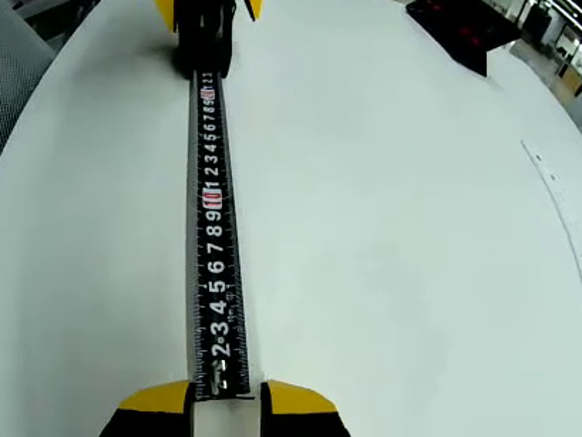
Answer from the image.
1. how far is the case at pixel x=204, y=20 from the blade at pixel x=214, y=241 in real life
7.2 in
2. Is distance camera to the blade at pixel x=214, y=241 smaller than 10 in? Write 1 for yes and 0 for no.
1
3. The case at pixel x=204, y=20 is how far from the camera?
7.9 in
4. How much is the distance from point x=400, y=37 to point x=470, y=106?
5.8 in
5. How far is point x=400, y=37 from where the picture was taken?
13.9 in
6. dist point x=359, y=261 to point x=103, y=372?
5.8 in
